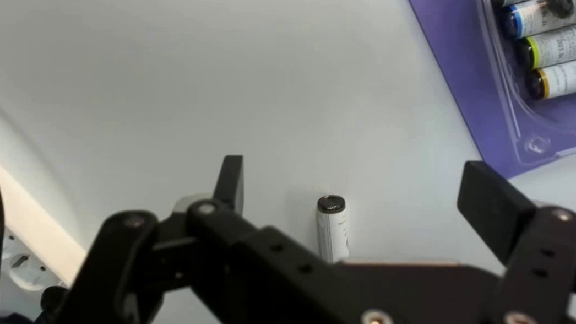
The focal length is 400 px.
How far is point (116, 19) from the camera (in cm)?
33.0
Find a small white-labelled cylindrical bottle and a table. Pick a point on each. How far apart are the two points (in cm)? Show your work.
Small white-labelled cylindrical bottle: pixel (332, 233), depth ≈ 33.3 cm
Table: pixel (232, 65), depth ≈ 32.8 cm
Gap across the image ≈ 16.0 cm
Depth gap = 33.3 − 32.8 = 0.5 cm
Distance = √(gap across the image² + depth gap²) = √(16.0² + 0.5²) = 16.0 cm
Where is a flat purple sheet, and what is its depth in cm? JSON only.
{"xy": [466, 54], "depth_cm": 30.2}
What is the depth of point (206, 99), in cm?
33.9
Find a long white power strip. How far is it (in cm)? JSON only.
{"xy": [28, 219], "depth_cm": 37.7}
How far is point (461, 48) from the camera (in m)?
0.30
